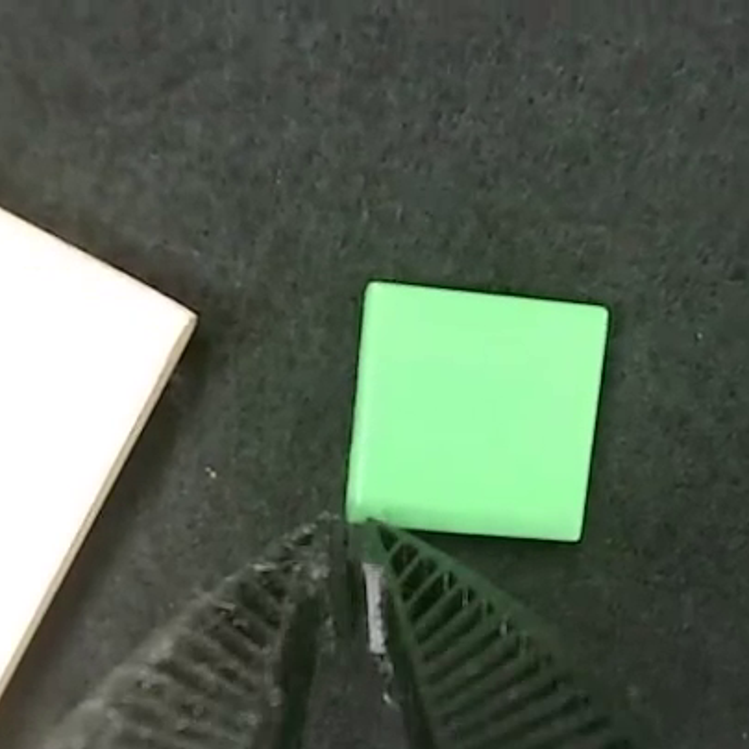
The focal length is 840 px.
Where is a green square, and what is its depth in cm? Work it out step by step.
Location: (476, 413)
Opposite edges: (355, 401), (596, 425)
Apparent size = √((596 - 355)² + (425 - 401)²) = 242 px
Physical size ≈ 3.7 cm
Depth = focal length · physical size / apparent size = 840 · 3.7 / 242 = 12.8 cm
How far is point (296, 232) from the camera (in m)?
0.13
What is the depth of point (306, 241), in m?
0.13
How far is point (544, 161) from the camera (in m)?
0.13
